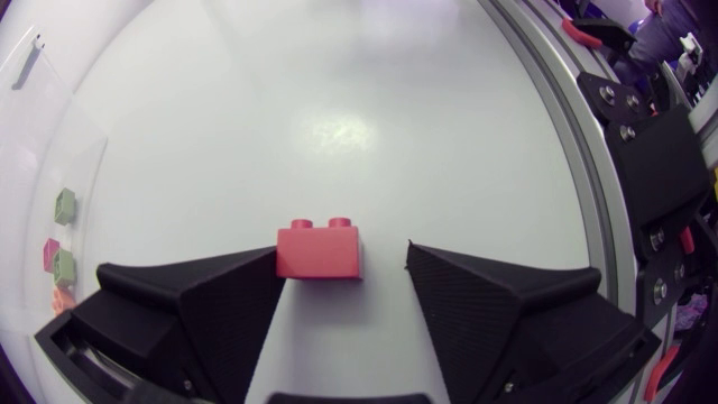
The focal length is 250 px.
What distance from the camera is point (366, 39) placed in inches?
7.19

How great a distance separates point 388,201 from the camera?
0.128 metres

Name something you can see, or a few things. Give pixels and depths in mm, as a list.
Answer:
- small red two-stud duplo brick (320, 249): 93 mm

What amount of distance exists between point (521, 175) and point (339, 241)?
0.368ft

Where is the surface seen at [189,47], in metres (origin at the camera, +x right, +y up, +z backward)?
(-0.191, 0.162, -0.229)

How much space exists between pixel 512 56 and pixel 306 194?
0.198m

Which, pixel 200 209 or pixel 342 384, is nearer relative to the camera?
pixel 342 384

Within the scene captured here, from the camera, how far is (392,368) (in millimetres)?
95

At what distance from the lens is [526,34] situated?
5.47 inches

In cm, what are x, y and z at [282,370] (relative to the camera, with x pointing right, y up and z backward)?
(-3.3, -9.4, -9.9)

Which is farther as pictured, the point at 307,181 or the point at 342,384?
the point at 307,181

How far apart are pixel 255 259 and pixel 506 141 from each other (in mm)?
148

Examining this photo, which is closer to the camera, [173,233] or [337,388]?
[337,388]

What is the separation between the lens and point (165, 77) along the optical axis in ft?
0.691

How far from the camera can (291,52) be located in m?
0.187

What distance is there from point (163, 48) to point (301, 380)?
40.1 cm

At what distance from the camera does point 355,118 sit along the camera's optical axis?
15.1cm

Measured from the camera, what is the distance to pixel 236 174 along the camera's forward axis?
0.479 feet
